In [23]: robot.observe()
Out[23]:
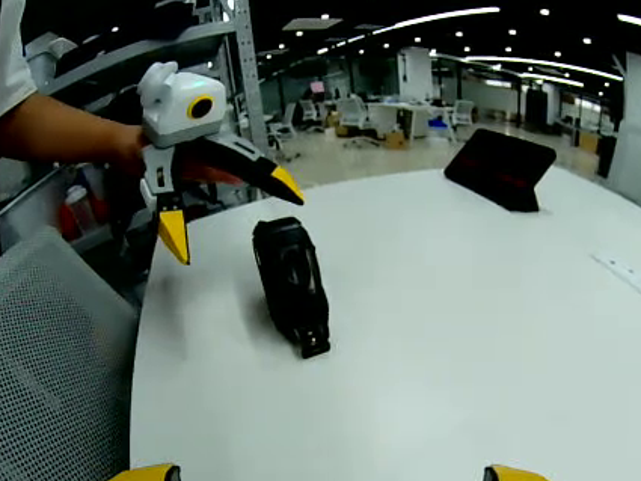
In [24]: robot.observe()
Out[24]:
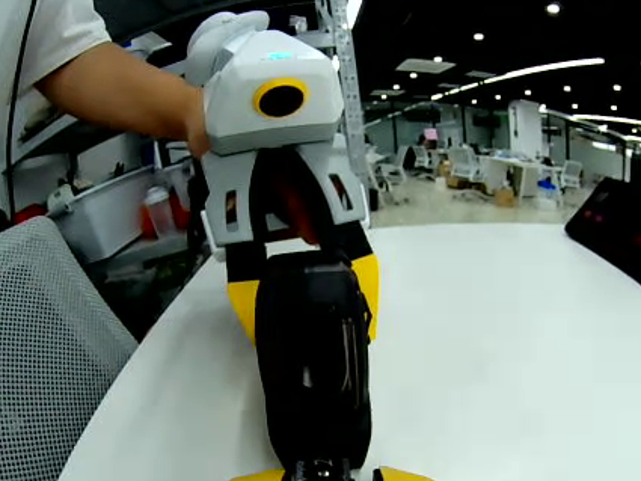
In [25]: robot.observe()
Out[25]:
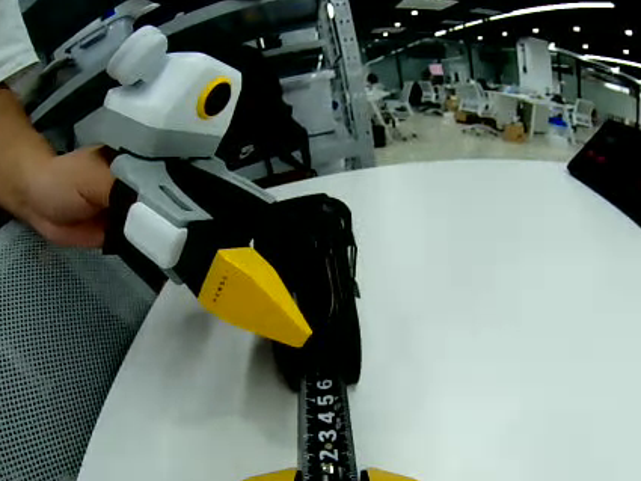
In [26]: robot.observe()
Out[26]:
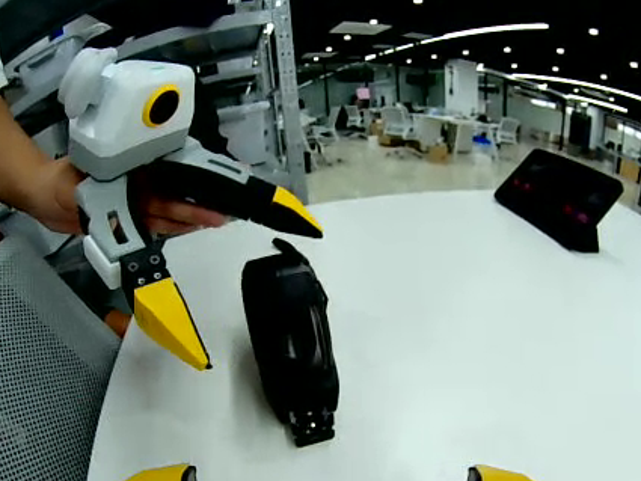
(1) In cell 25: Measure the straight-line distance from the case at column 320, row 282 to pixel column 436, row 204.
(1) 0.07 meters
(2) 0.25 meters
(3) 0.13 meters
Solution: (2)
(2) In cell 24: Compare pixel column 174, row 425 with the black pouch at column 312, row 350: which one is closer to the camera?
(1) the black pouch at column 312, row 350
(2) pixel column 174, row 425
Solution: (1)
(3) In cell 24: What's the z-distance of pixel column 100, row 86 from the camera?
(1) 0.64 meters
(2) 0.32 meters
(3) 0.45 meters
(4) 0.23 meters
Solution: (4)
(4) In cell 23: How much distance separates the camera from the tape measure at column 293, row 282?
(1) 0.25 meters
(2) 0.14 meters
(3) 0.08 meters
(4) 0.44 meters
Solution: (1)
